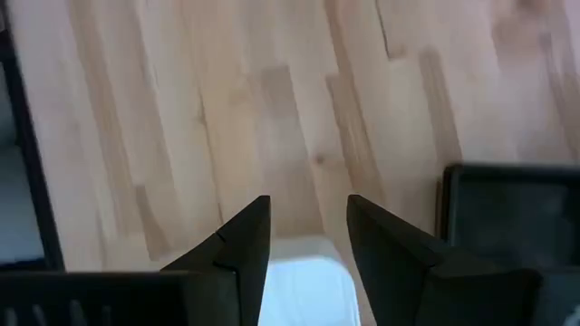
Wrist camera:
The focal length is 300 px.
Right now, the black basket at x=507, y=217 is twenty-three centimetres from the gripper tips.
